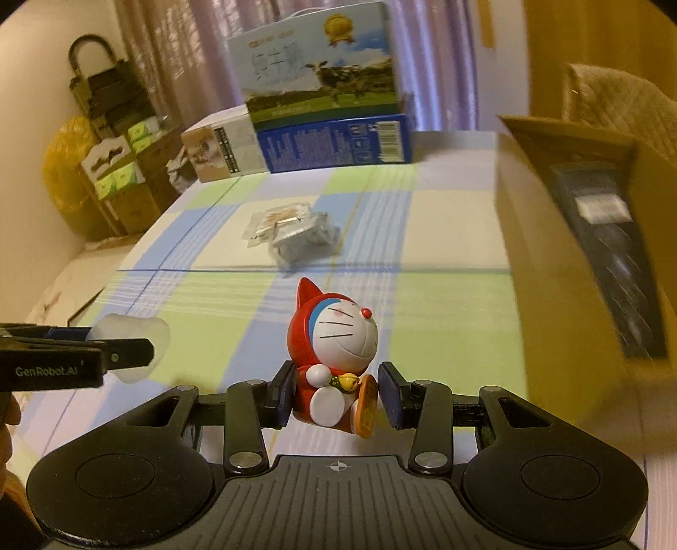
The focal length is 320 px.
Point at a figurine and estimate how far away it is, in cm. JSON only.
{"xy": [332, 336], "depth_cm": 12.6}
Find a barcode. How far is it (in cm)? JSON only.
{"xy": [389, 130], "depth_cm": 47.4}
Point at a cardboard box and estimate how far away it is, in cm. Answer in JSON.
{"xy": [222, 146], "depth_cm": 57.4}
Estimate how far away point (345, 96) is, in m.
0.45
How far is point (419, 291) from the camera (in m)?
0.31
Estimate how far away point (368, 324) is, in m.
0.13
